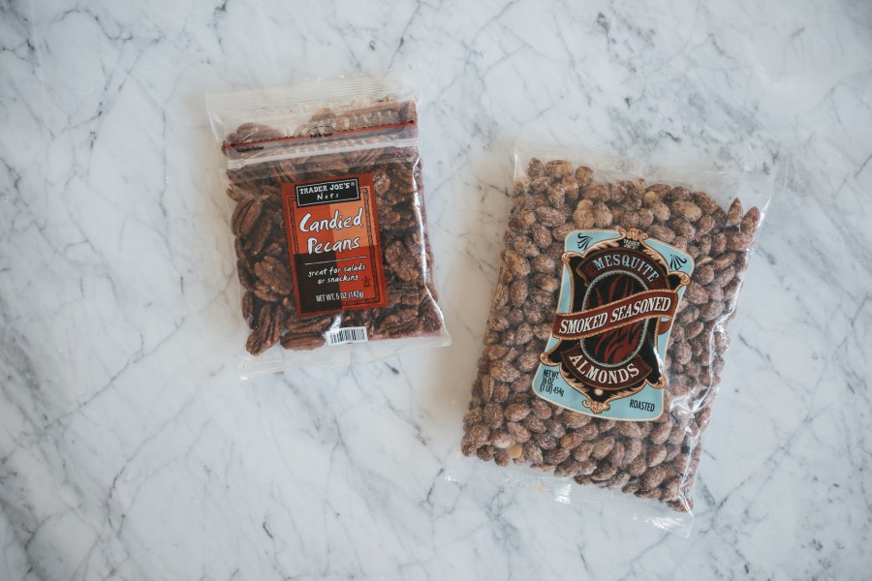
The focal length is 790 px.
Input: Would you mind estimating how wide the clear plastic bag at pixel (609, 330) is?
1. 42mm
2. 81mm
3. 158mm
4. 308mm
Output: 3
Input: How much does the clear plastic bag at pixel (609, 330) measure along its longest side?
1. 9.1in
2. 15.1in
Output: 1
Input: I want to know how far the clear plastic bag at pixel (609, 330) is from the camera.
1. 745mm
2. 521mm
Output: 2
